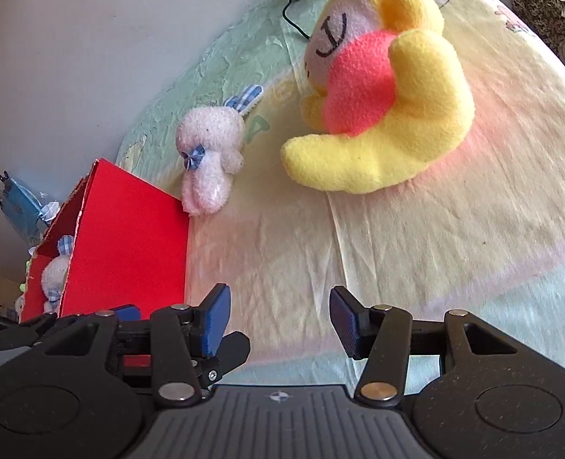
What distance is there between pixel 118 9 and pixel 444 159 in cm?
66.2

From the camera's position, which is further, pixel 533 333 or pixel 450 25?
pixel 450 25

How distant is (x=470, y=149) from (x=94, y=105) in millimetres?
828

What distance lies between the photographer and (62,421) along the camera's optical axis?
1.69 inches

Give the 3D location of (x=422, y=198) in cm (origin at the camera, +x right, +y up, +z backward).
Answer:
(9.1, 1.9, -21.0)

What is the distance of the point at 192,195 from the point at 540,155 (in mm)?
318

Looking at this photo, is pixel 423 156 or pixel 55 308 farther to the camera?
pixel 55 308

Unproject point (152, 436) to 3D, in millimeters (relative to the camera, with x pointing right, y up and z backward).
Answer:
(-21, -33, -45)

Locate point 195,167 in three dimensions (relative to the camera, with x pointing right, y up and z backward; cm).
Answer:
(-8.9, 6.3, -34.4)

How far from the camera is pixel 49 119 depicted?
730 millimetres

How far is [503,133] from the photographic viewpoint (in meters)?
0.182

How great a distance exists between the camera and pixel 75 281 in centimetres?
25.8

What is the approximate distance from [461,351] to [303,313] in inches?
7.03

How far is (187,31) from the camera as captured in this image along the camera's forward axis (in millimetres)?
597

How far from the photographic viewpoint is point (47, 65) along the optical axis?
59.6cm

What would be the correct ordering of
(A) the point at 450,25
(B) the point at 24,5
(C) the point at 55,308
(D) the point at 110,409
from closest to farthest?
(D) the point at 110,409 < (A) the point at 450,25 < (C) the point at 55,308 < (B) the point at 24,5

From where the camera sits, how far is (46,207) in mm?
933

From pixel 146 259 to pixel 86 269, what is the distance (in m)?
0.071

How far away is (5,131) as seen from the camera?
72.8 cm

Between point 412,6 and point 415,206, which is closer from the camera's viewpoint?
point 412,6

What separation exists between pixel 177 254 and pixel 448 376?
13.54 inches

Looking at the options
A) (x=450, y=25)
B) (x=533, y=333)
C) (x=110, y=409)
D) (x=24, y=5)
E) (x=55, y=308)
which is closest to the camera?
(x=110, y=409)

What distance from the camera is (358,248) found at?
0.758ft
